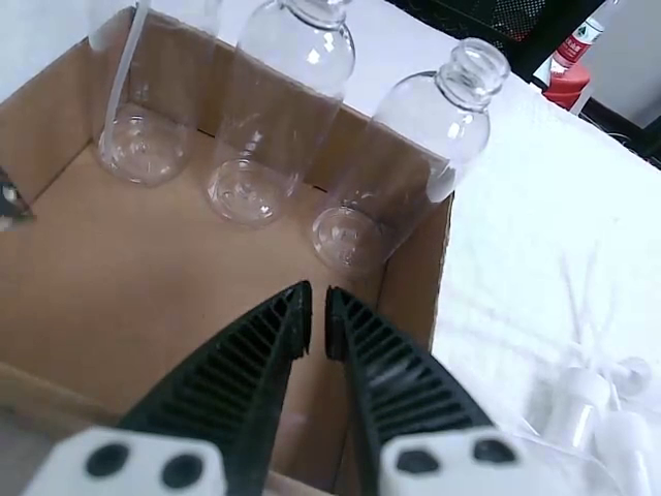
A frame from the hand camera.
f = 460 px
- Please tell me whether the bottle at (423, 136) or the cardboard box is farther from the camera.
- the cardboard box
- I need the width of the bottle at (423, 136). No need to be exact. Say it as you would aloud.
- forty-three millimetres
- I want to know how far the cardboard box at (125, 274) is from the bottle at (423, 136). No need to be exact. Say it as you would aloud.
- one hundred thirty-six millimetres
